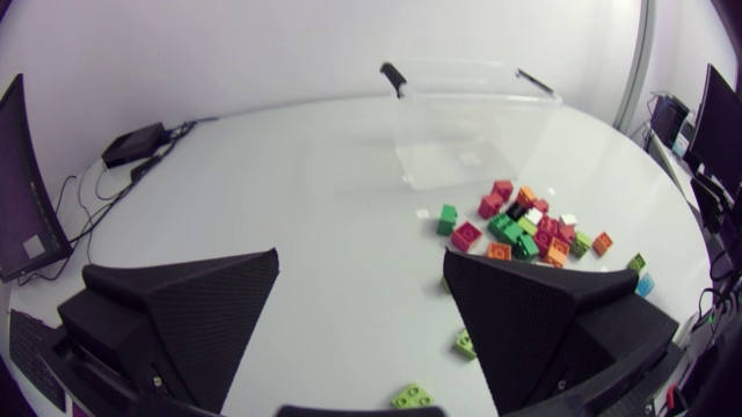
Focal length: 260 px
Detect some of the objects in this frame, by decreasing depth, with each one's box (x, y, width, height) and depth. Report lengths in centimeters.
- red toy block: [492, 180, 22, 22], 38.7 cm
- red toy block: [516, 186, 21, 23], 37.3 cm
- red toy block: [478, 193, 26, 27], 36.1 cm
- green toy block: [437, 204, 21, 32], 34.4 cm
- red toy block: [451, 222, 31, 29], 34.1 cm
- clear plastic bin: [381, 60, 181, 130], 33.4 cm
- red toy block: [533, 229, 20, 28], 32.1 cm
- red toy block: [486, 242, 25, 19], 31.5 cm
- red toy block: [556, 226, 19, 17], 30.6 cm
- green toy block: [514, 234, 25, 28], 29.8 cm
- green toy block: [570, 232, 21, 26], 29.1 cm
- lime green toy block: [453, 329, 24, 31], 22.8 cm
- green toy block: [392, 382, 42, 27], 19.2 cm

